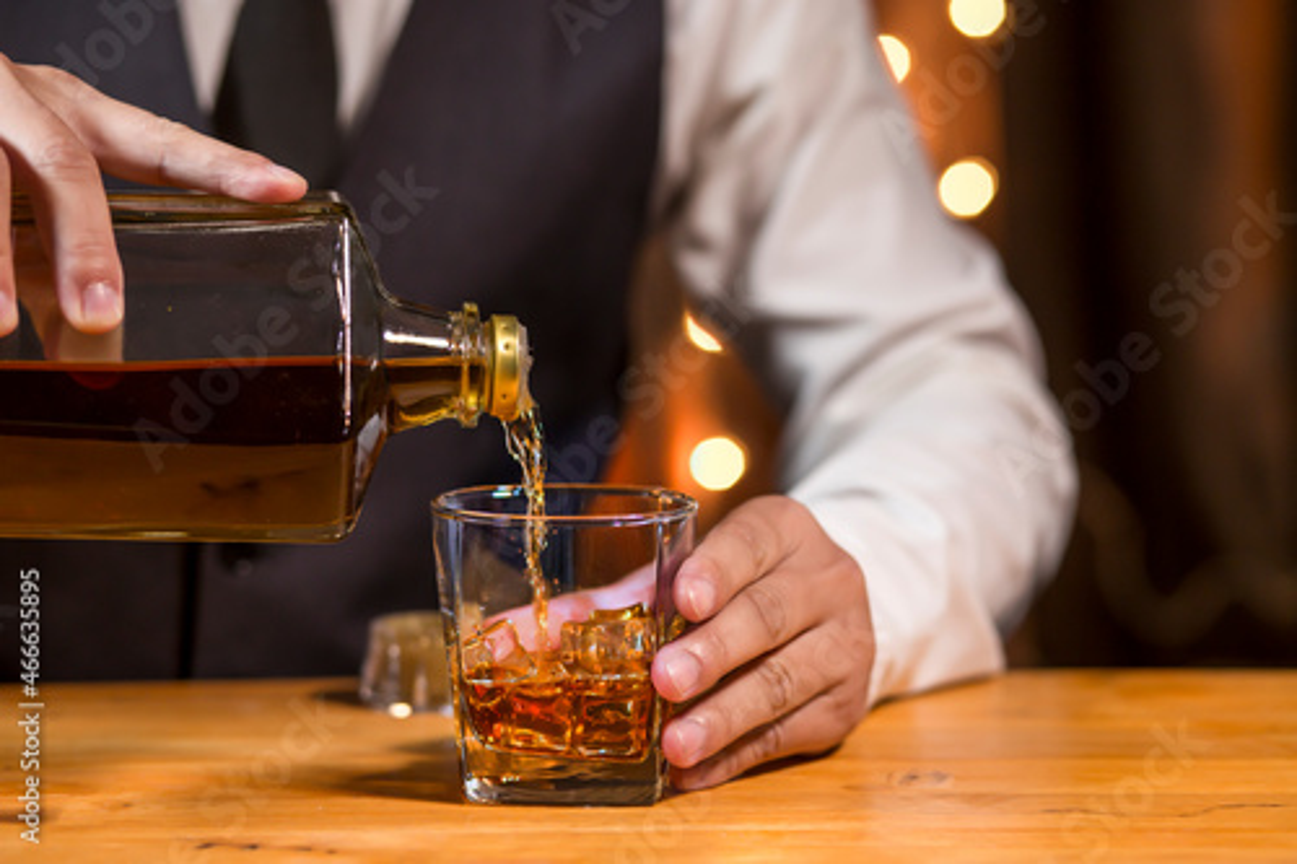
Input: Let's figure out how wide the tumbler glass seen at x=559, y=639 is.
(a) 0.069 m
(b) 0.148 m
Output: a
